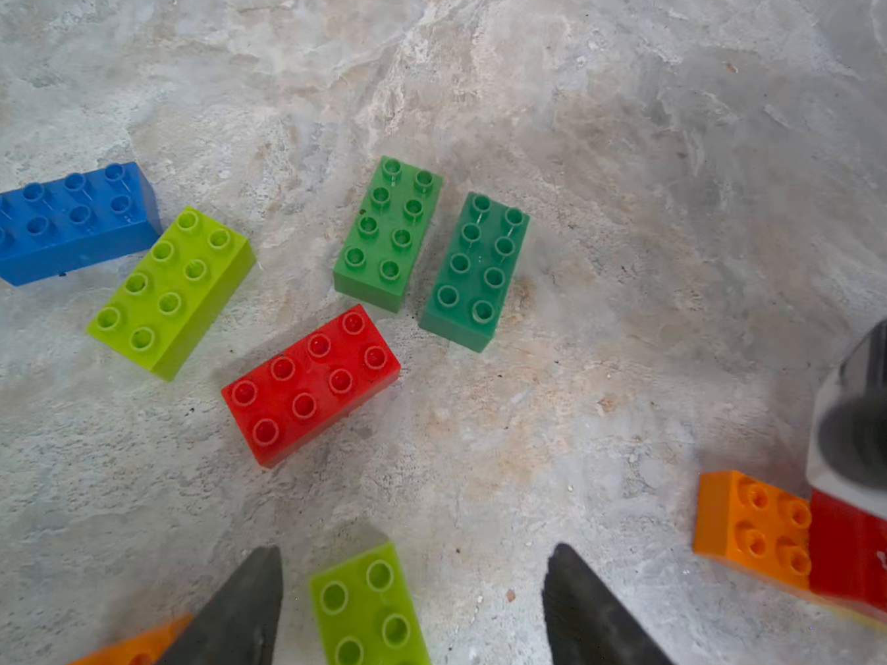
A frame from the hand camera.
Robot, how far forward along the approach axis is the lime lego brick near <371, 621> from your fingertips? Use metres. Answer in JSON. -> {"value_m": 0.022}
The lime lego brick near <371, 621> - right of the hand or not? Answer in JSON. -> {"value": false}
